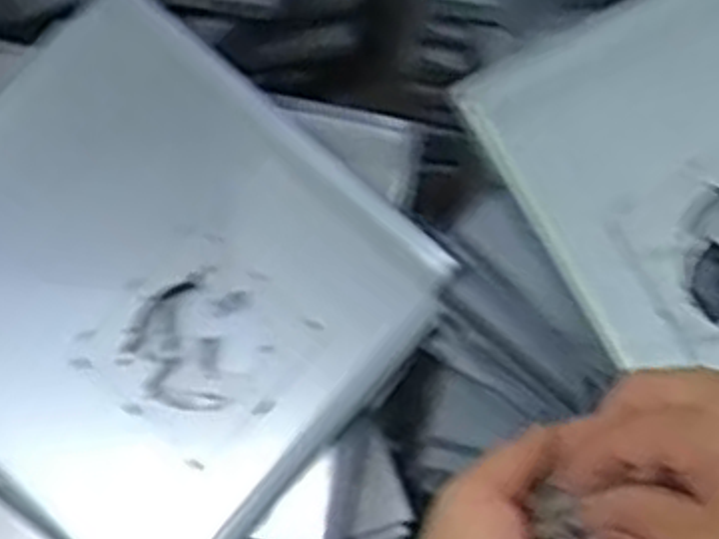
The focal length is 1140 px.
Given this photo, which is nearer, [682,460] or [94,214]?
[682,460]

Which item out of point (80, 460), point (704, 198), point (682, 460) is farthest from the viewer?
point (80, 460)

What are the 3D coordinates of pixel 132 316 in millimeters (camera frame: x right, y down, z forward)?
(-160, 34, 809)

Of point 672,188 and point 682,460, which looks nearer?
point 682,460

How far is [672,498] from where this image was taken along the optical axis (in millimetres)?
439

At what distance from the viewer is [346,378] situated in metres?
0.808

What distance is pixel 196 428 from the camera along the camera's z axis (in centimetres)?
79.7

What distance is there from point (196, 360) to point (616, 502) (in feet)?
1.419

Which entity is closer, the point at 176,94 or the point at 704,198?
the point at 704,198

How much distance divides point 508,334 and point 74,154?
0.343 m

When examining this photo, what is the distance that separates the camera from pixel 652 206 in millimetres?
655

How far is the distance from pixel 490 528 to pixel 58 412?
441 mm

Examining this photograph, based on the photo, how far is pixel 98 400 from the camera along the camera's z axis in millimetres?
793

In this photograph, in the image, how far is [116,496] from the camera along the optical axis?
78.5 centimetres

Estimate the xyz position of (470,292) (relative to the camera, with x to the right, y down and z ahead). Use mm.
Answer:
(68, 15, 703)

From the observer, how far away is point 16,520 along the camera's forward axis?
0.808m

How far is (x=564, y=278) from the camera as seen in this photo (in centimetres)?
62.7

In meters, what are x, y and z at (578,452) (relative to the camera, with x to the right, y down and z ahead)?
(0.093, 0.077, 0.479)

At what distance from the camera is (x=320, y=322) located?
812mm

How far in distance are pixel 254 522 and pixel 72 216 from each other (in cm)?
25.3

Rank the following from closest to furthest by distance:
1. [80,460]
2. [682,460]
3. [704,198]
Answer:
[682,460] → [704,198] → [80,460]

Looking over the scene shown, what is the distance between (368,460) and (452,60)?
39.6 cm

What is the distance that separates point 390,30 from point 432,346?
14.42 inches
